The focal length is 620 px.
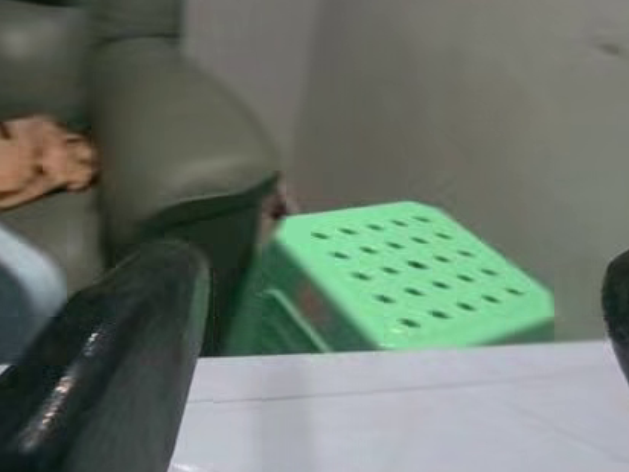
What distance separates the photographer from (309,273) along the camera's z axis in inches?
24.29

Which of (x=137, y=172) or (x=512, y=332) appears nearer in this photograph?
(x=512, y=332)

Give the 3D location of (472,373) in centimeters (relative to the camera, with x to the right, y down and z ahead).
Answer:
(7.7, 6.8, 29.6)

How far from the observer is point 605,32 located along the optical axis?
0.742 m

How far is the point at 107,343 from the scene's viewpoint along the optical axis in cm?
6.9

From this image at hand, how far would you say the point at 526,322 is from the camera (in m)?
0.605

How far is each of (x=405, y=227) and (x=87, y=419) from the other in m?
0.681

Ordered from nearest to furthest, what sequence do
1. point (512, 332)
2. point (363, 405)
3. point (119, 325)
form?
point (119, 325)
point (363, 405)
point (512, 332)

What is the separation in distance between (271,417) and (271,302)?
439 mm

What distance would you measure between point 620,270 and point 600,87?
740 millimetres

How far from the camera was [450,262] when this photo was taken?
2.213 feet

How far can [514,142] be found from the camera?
2.705ft

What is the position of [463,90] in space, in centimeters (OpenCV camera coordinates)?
(22.4, -21.9, 91.6)

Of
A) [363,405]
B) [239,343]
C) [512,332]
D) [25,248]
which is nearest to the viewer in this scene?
[363,405]

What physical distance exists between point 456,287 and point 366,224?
0.462 ft

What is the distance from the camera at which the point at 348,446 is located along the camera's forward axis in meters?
0.240

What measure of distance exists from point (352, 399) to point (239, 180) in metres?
0.614

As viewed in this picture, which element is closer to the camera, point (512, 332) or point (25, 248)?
point (25, 248)

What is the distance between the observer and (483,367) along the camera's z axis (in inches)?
11.93

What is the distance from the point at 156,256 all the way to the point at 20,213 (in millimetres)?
854

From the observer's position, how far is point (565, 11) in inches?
30.36

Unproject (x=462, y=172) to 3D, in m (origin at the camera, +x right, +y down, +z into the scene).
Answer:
(0.222, -0.095, 0.915)

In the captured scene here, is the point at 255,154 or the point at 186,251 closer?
the point at 186,251
